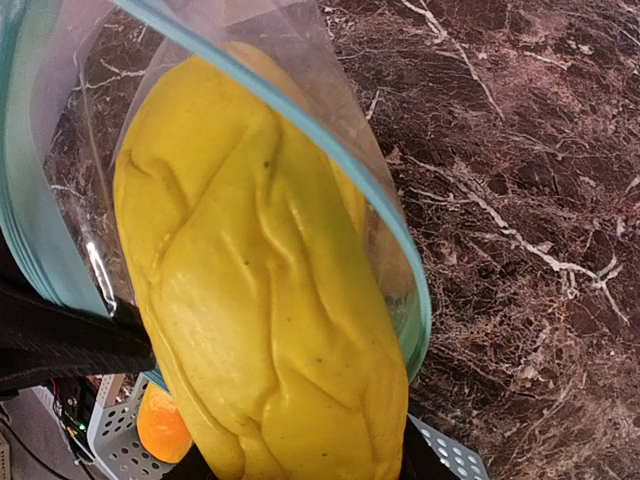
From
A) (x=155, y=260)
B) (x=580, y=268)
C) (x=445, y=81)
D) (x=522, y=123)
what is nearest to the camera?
(x=155, y=260)

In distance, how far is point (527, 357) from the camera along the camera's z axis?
213 millimetres

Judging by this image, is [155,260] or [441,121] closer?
[155,260]

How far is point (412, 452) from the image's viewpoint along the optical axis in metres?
0.06

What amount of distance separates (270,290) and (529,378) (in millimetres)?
256

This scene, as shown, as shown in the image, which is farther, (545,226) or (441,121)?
(441,121)

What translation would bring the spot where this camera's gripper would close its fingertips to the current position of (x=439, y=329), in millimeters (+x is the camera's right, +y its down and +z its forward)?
(95, 14, 144)

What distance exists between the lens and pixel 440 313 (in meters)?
0.24

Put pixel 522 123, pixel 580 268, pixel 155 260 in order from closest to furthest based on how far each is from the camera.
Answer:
pixel 155 260 → pixel 580 268 → pixel 522 123

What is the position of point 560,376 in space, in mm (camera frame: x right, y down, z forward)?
(193, 105, 202)

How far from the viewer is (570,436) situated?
19.1 cm

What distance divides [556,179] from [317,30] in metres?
0.25

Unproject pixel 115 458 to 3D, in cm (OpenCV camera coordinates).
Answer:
(-18.3, 20.4, 24.0)

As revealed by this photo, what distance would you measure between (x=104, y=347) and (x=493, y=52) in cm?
32.6

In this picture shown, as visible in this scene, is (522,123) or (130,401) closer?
(522,123)

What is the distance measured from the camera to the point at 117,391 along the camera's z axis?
0.24 metres

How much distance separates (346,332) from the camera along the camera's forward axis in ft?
0.17

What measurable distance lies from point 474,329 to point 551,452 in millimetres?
135

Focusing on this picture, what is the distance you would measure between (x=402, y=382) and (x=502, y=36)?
1.028 ft

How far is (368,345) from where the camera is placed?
5.4cm

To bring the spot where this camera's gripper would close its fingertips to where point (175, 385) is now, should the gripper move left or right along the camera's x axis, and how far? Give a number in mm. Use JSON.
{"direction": "left", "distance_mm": 24}

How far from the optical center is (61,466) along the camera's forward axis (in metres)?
0.37

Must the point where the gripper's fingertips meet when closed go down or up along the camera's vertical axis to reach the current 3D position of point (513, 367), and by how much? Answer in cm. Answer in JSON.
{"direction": "down", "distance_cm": 4.4}

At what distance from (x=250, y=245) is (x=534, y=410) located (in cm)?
27.5

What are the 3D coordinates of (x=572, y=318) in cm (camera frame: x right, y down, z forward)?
(20.0, 5.9, 20.4)

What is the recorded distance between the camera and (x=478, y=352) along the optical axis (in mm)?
226

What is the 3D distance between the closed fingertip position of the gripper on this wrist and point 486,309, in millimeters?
186
